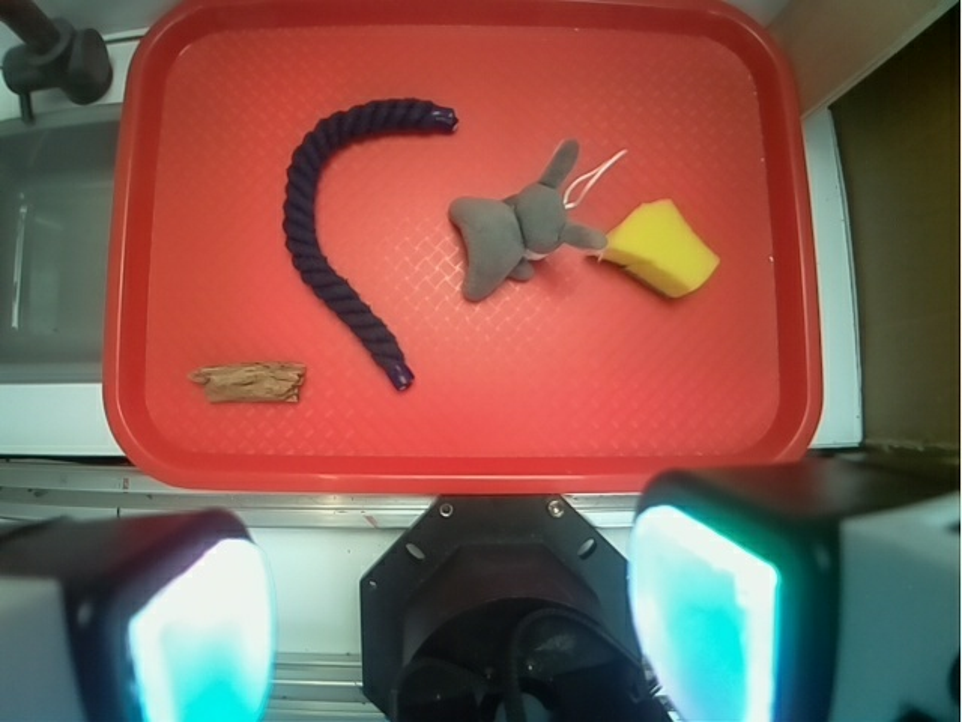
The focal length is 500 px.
The longest visible dimension of the wood chip at pixel [248, 382] is 6.1 cm.
The wood chip at pixel [248, 382] appears at a camera distance of 26.4 cm.
The scene depth at the tray at pixel [632, 376] is 28.1 cm.
The wood chip at pixel [248, 382] measures 2.1 cm across.
